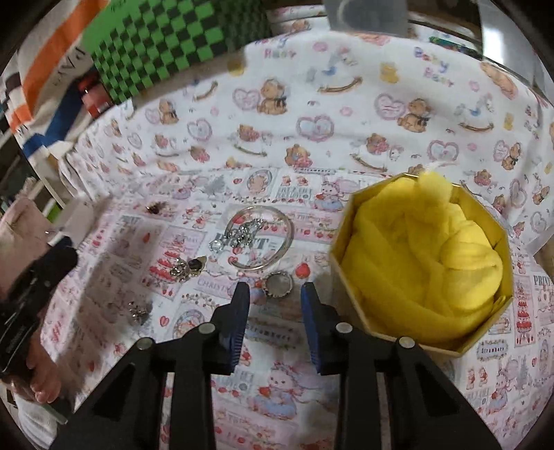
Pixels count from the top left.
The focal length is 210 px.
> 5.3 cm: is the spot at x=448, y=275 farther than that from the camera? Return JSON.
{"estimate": true}
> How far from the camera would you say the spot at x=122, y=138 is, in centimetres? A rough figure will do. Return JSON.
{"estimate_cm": 25}
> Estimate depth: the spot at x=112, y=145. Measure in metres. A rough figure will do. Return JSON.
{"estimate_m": 0.27}
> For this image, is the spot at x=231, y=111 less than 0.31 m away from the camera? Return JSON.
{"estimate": true}
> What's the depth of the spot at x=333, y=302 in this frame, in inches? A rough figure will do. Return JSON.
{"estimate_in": 5}
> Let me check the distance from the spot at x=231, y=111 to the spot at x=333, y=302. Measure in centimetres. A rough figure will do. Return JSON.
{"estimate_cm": 20}
